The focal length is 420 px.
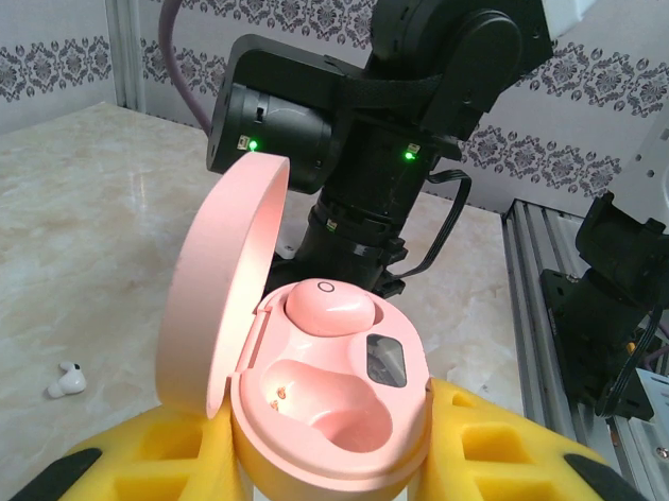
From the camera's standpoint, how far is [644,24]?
546 millimetres

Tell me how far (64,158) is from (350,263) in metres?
0.49

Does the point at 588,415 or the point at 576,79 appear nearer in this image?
the point at 588,415

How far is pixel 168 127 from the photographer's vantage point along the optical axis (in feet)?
2.28

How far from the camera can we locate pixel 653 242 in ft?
1.08

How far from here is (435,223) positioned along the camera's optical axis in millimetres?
587

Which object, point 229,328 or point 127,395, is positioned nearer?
point 229,328

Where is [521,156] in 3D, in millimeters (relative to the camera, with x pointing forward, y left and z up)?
(666, -297, 149)

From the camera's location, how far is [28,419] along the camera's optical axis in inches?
10.36

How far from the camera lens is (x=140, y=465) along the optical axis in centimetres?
5.7

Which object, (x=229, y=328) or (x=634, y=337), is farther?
(x=634, y=337)

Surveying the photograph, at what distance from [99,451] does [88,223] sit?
0.45 m

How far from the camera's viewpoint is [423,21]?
0.601 ft

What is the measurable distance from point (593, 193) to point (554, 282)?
26.0 cm

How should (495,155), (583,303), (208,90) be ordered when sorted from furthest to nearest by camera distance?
(208,90) → (495,155) → (583,303)

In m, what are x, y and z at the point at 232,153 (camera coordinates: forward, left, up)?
(0.198, 0.049, 0.046)

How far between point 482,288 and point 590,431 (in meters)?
0.18

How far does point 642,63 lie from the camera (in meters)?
0.56

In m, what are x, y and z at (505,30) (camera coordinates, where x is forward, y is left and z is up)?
(0.178, -0.073, 0.093)

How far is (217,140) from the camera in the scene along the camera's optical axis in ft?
0.66

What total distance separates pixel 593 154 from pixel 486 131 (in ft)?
0.53

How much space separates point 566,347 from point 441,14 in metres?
0.35

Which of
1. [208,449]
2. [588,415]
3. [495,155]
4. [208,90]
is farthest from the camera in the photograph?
[208,90]
